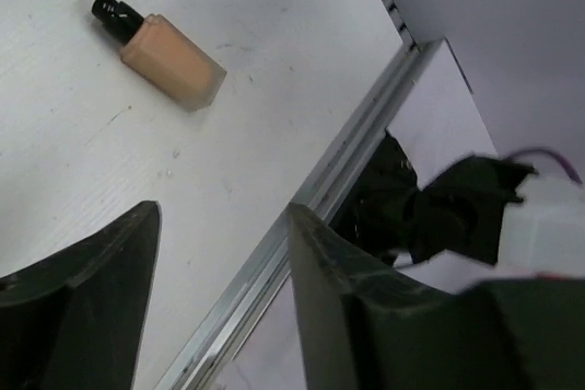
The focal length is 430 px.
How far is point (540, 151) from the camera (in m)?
0.596
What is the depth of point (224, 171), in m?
0.349
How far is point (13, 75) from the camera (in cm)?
25.9
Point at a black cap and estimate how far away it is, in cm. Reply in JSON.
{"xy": [121, 21], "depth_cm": 27.9}
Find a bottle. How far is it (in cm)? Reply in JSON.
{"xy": [155, 49], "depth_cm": 28.5}
